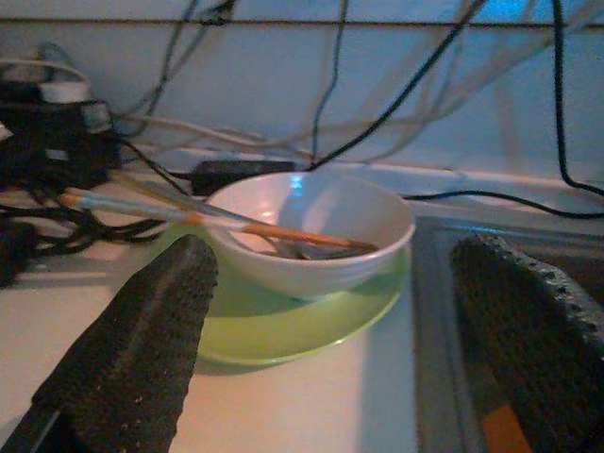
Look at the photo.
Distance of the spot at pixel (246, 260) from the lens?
Somewhere near 0.245 m.
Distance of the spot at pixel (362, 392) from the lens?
Somewhere near 0.229 m.
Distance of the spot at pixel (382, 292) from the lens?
Somewhere near 0.305 m.
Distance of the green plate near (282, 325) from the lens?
Somewhere near 0.271 m.
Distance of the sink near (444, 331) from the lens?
Somewhere near 0.281 m.
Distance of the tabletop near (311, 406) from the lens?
Somewhere near 0.220 m.
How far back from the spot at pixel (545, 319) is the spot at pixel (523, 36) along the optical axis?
0.295 m.
